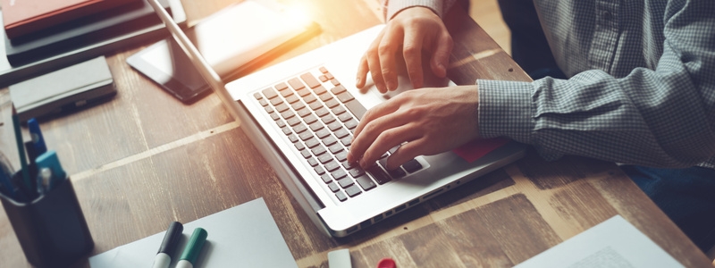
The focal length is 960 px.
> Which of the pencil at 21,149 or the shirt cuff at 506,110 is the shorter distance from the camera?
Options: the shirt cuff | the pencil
the pencil
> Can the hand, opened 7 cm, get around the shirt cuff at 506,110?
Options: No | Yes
No
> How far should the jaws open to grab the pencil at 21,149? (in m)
0.009 m
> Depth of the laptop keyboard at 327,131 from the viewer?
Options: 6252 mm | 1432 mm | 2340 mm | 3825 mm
1432 mm
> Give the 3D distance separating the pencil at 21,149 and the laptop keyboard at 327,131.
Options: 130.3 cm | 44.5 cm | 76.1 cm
44.5 cm
